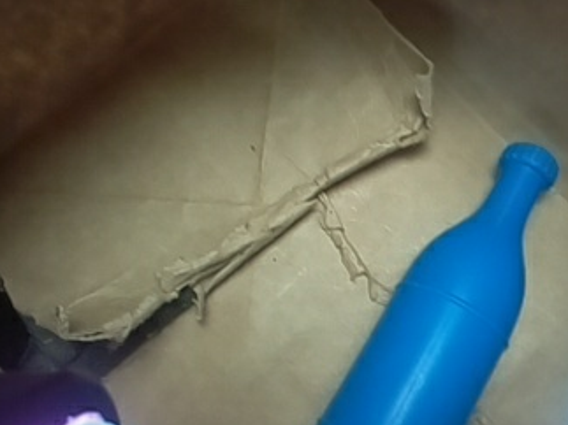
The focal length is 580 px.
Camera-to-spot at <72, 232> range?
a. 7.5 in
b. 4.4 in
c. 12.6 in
a.
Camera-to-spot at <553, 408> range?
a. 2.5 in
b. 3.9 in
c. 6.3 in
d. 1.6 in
c.
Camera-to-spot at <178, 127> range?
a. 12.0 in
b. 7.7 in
b.
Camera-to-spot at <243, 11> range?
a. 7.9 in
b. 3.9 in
a.
